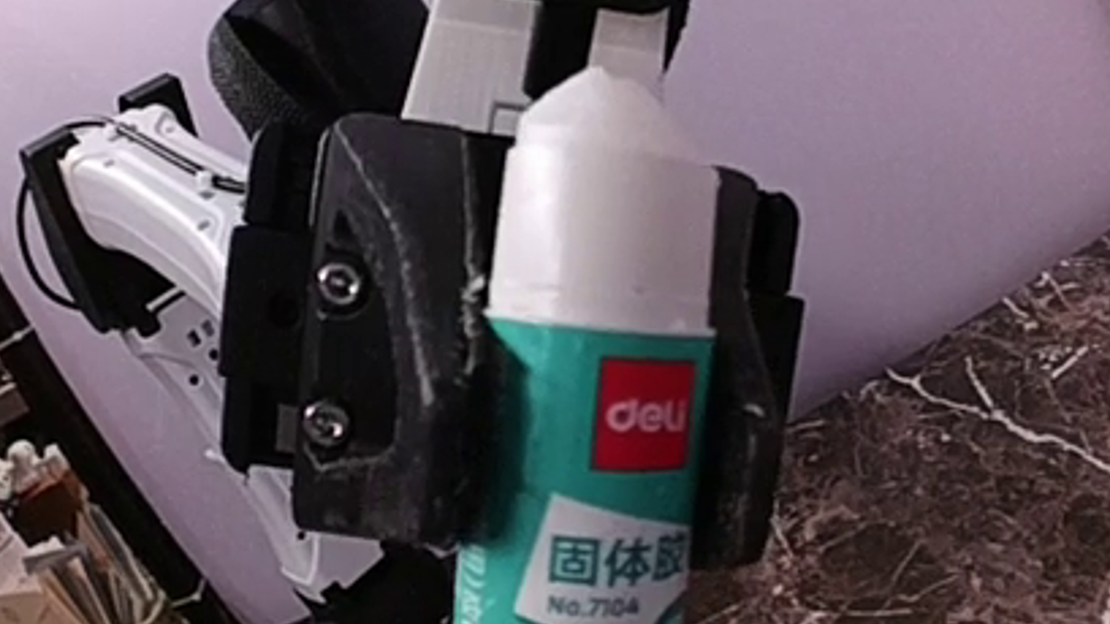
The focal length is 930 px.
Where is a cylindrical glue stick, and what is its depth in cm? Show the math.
Position in the image: (601, 283)
Edges: (494, 458), (697, 479)
Size in pixels = √((697 − 494)² + (479 − 458)²) = 204 px
Actual size ≈ 1.8 cm
Distance = focal length × actual size ÷ size in pixels = 930 × 1.8 ÷ 204 = 8.2 cm
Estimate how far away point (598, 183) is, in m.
0.081
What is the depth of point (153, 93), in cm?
44.5
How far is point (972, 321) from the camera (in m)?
0.734
